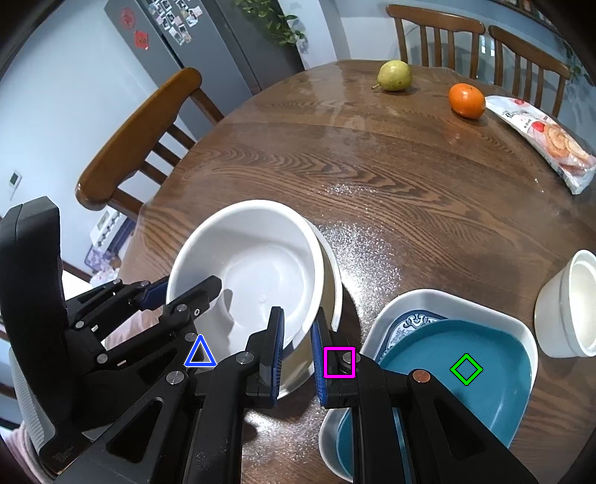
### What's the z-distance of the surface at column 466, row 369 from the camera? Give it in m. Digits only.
0.114

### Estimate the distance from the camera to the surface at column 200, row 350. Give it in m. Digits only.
0.104

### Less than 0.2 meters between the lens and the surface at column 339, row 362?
yep

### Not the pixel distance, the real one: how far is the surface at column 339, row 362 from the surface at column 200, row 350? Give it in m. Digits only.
0.071

